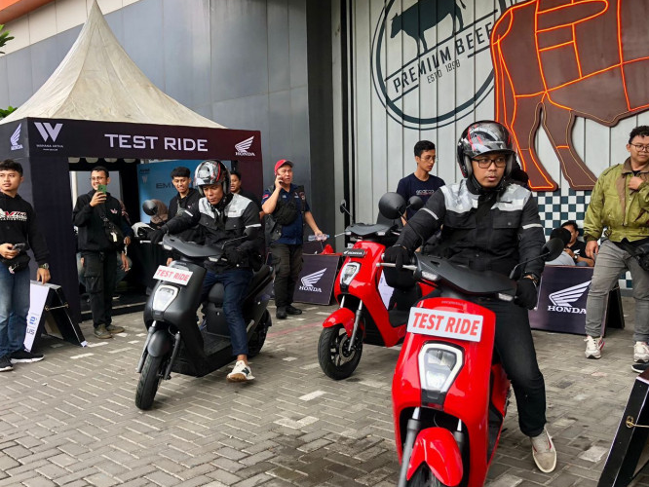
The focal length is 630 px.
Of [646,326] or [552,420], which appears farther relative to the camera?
[646,326]

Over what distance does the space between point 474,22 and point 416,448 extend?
8005mm

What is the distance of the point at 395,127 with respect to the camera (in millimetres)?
10335

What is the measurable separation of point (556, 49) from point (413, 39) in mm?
2460

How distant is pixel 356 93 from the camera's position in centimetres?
1087

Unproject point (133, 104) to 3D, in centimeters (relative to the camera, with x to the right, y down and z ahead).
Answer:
(-282, -205, 938)

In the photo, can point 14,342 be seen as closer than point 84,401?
No

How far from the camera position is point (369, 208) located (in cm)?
1080

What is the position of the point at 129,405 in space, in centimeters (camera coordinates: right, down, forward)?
(-148, 123, 479)

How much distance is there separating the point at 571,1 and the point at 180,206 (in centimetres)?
564

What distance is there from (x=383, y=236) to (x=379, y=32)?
606 cm

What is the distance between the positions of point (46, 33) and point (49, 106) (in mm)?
11301

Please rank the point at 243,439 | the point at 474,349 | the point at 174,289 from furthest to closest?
the point at 174,289, the point at 243,439, the point at 474,349

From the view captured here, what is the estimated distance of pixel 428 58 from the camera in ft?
32.0

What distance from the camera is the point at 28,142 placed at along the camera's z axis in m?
7.20

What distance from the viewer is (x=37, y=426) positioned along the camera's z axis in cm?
441

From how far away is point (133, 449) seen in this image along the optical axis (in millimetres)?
3913

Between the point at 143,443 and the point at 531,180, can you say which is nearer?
the point at 143,443

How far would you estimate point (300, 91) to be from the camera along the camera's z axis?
35.8 ft

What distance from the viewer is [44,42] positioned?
18373 millimetres

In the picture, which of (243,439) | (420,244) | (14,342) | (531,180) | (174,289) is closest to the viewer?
(420,244)

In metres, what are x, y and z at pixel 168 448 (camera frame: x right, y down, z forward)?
(-0.97, 1.28, 3.91)

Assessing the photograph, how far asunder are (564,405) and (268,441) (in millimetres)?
2117
